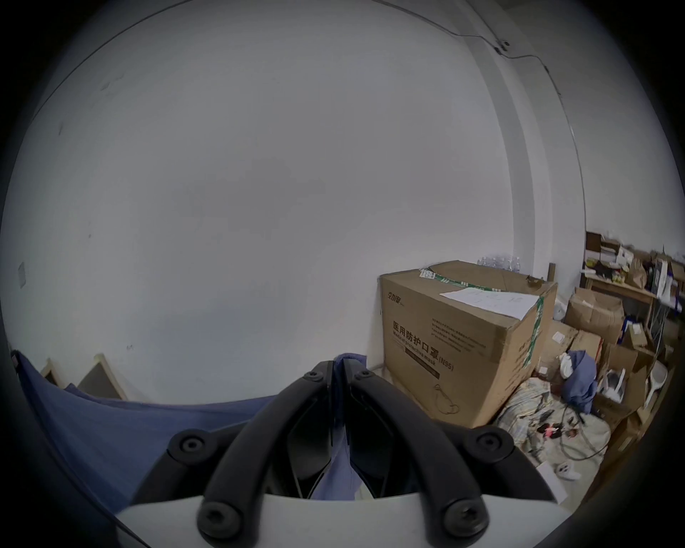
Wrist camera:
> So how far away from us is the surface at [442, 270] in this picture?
886 millimetres
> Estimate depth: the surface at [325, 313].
862 millimetres
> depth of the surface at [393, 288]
819 millimetres
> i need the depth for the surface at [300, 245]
767 millimetres
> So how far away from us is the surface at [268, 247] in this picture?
717 millimetres
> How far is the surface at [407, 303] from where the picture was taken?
733 millimetres
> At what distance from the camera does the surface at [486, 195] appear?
1083 millimetres
